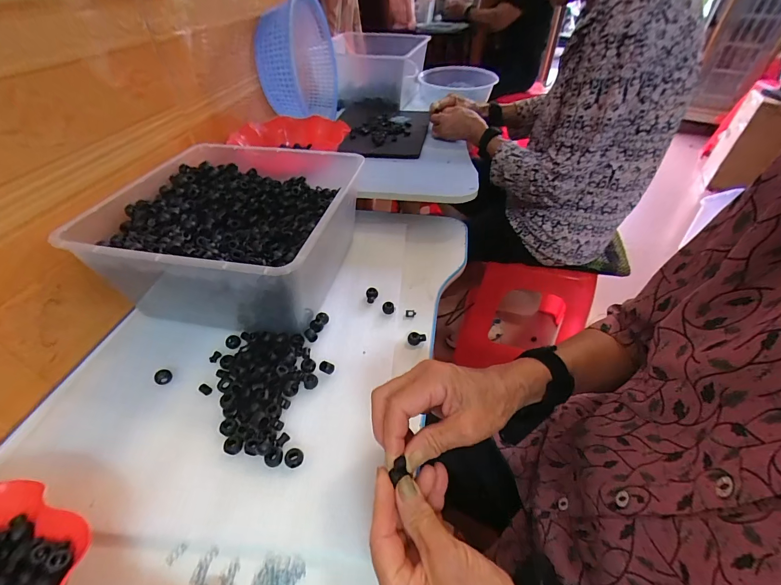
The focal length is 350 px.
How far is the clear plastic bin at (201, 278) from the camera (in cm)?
51.1
